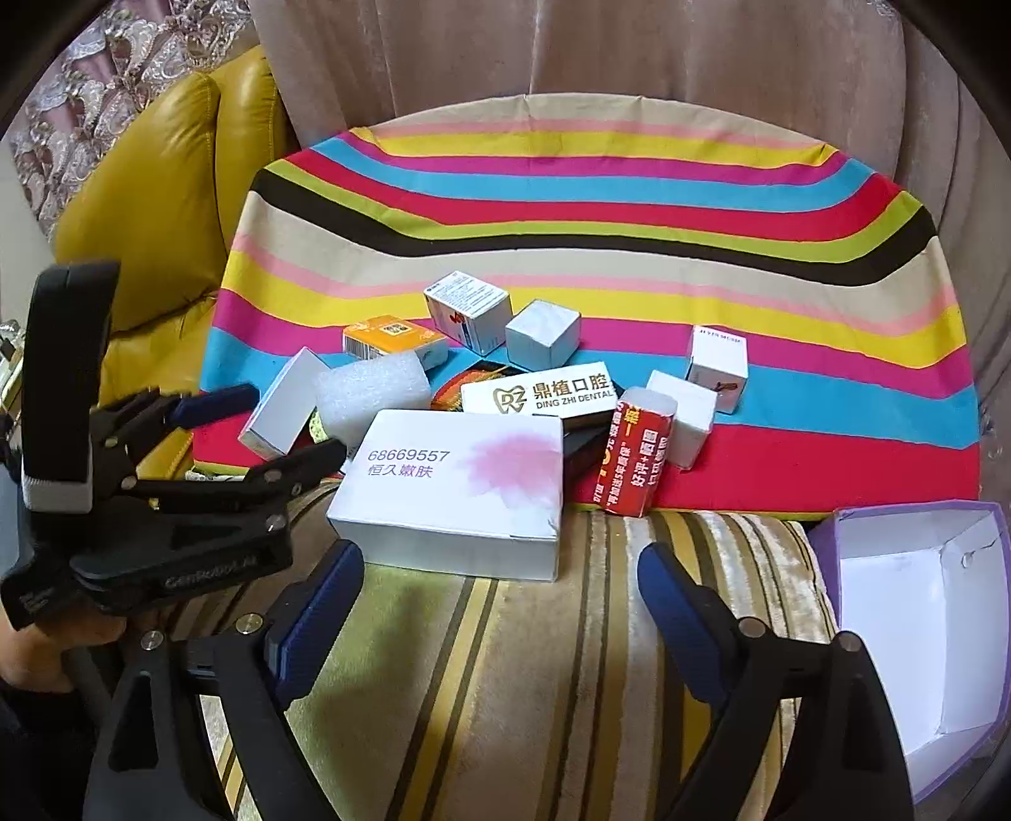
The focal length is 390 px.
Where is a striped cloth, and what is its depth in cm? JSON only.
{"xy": [654, 218], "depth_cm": 42.0}
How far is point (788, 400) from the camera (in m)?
0.238
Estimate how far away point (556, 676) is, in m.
0.113
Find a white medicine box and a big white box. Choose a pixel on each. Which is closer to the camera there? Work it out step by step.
White medicine box: at (718, 354), depth ≈ 22.1 cm
Big white box: at (475, 508), depth ≈ 13.5 cm
Comparison: 13.5 < 22.1
Answer: big white box
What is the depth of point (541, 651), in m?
0.122
